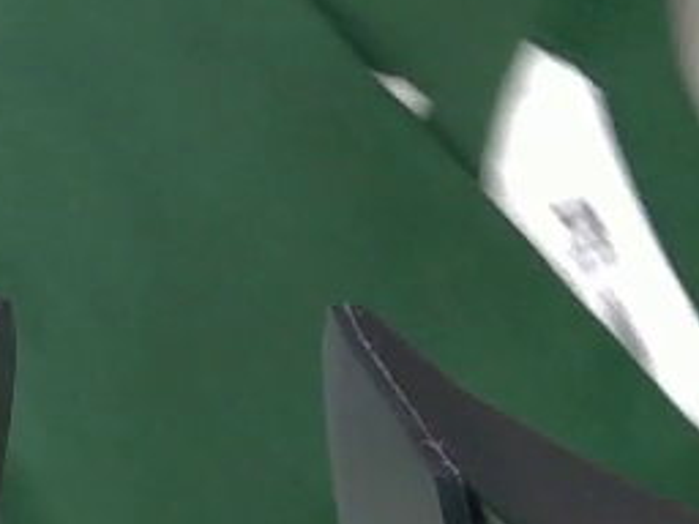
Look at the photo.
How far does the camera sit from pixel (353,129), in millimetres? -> ~318mm
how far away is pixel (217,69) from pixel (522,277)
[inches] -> ~4.4in
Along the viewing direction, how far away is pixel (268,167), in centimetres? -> ~32.6cm
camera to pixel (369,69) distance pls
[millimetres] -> ~317mm
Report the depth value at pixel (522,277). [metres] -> ~0.305m
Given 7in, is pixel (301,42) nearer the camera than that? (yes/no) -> no
